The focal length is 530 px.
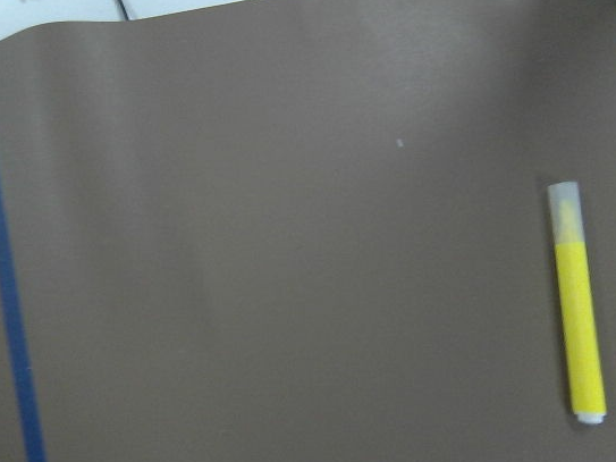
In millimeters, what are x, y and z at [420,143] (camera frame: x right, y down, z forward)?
(67, -52, 321)

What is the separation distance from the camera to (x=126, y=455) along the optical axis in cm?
27.6

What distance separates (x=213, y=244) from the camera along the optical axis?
301 mm

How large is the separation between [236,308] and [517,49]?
0.773ft

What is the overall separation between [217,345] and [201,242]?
0.059 metres

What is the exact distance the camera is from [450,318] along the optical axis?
301 mm

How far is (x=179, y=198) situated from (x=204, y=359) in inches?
3.69

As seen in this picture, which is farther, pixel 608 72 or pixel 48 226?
pixel 608 72

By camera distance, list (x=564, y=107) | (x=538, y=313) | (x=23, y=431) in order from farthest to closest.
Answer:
(x=564, y=107) > (x=538, y=313) > (x=23, y=431)

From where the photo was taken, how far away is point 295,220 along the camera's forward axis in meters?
0.307

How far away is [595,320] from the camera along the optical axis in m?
0.306

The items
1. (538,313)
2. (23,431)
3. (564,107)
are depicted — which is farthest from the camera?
(564,107)

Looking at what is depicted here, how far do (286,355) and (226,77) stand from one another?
0.558ft

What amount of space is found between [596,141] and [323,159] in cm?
16.6

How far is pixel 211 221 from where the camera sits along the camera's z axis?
11.97 inches

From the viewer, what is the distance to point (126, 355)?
28.6 cm

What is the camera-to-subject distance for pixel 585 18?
0.343 m

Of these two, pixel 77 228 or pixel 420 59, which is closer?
pixel 77 228

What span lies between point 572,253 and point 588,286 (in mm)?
20

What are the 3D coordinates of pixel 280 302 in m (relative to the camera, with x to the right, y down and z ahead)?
(-0.015, 0.041, 0.297)

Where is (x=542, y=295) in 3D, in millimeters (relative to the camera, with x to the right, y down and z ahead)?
(134, 37, 307)

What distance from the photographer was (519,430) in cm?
29.1

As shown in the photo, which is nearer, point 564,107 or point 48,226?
point 48,226
